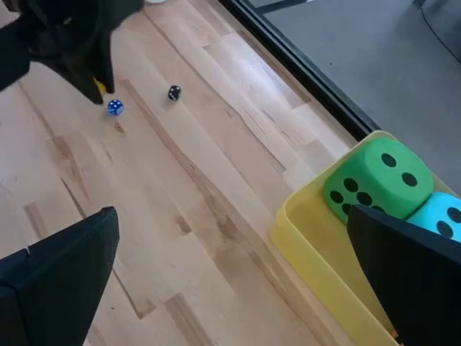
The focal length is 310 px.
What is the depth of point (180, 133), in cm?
39.0
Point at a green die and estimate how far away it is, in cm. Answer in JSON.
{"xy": [381, 181], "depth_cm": 30.8}
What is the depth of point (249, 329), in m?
0.293
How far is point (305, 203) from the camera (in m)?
0.373
